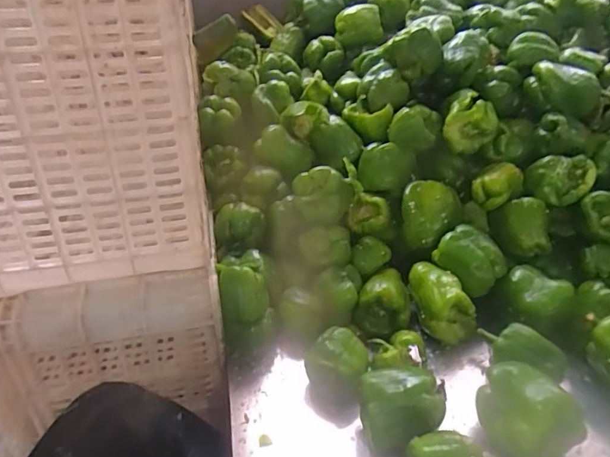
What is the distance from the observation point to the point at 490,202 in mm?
736

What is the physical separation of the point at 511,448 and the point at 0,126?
638 millimetres

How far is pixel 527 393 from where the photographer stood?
0.521m

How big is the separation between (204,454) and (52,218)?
35.3cm

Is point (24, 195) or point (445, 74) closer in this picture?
point (24, 195)

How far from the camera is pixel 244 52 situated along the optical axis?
929 millimetres

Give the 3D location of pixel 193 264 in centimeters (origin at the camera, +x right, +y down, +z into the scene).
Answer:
(-14.8, 4.8, 62.3)

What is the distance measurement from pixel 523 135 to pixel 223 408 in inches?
25.63

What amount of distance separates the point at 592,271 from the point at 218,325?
1.847 feet

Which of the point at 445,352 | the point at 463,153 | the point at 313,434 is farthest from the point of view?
the point at 463,153

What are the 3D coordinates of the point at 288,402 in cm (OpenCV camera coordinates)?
(-2.2, 22.5, 61.3)

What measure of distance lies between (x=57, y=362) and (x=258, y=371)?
0.867 feet

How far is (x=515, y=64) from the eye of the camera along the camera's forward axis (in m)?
0.795

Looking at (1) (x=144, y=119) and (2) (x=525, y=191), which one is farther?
(2) (x=525, y=191)

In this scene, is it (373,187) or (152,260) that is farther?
(373,187)

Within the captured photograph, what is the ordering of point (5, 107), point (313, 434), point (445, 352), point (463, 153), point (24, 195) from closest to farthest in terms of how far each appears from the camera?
point (5, 107) → point (24, 195) → point (313, 434) → point (445, 352) → point (463, 153)

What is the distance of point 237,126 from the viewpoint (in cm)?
84.6

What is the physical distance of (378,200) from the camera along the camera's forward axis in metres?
0.762

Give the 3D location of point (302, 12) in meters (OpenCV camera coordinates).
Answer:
(-0.006, -0.449, 0.964)

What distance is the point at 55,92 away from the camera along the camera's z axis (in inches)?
18.15

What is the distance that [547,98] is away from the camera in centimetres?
75.7

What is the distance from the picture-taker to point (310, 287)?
0.695 metres

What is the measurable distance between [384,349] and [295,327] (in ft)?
0.420
